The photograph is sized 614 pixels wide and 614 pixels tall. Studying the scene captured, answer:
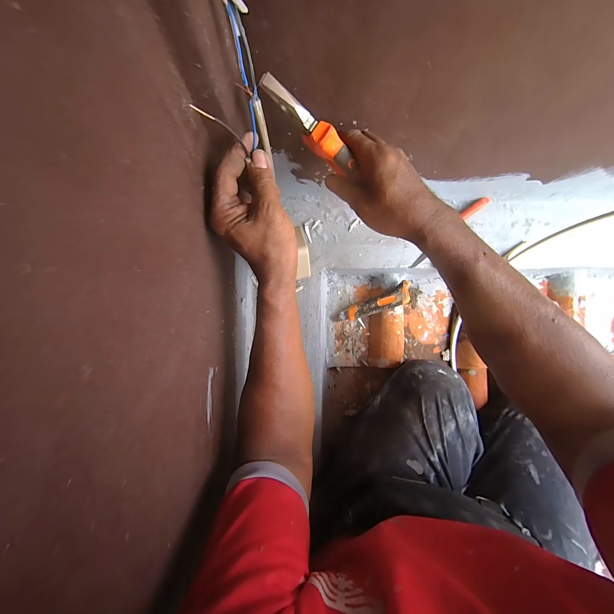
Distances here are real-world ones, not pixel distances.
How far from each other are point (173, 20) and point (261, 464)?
0.397 meters

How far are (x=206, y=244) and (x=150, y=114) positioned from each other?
121 millimetres

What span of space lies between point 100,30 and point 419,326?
0.588 meters

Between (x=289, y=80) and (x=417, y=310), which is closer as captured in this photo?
(x=289, y=80)

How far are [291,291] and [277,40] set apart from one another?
0.789 ft

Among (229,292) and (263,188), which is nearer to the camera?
(263,188)

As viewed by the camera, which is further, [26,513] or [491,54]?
[491,54]

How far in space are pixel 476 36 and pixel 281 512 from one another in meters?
0.475

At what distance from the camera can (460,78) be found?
0.938ft

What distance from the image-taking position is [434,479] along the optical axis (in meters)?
0.399

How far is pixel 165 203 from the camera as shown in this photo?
21.1 cm

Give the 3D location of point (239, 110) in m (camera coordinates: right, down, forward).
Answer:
(-0.073, -0.213, 0.291)

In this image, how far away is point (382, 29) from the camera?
24.4 cm

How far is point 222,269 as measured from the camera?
1.124 ft

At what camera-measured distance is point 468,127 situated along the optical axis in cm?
34.5

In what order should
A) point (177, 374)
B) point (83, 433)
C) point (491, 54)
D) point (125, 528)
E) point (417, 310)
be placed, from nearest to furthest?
1. point (83, 433)
2. point (125, 528)
3. point (177, 374)
4. point (491, 54)
5. point (417, 310)

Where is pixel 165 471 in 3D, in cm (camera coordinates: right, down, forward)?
(-11.4, 13.3, 21.6)

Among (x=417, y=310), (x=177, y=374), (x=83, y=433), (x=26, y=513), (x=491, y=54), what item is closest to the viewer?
(x=26, y=513)

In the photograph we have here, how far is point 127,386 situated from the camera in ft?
0.551

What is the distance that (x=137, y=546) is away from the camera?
0.181 meters

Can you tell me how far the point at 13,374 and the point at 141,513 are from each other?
0.140m

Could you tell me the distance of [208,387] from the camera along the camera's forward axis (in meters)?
0.303

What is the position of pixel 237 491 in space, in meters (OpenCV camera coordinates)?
(-0.069, 0.183, 0.267)
